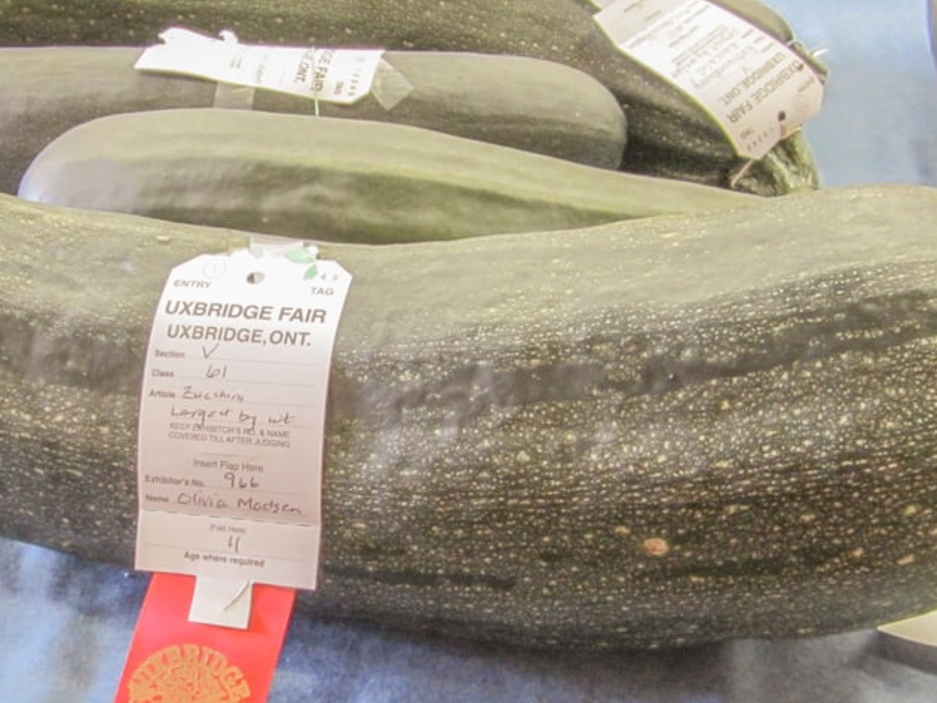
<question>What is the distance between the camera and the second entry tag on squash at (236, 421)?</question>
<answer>About 63.2 cm.</answer>
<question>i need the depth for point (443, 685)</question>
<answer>About 67.7 cm.</answer>
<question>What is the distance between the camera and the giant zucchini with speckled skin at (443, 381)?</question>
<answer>About 62.2 cm.</answer>
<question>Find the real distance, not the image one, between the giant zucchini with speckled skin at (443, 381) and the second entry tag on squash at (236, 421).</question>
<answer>About 7.2 cm.</answer>
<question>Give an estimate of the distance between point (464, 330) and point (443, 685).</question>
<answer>About 13.7 cm.</answer>
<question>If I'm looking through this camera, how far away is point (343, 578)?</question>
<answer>About 65.2 cm.</answer>
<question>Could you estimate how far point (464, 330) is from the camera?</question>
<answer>About 62.7 cm.</answer>
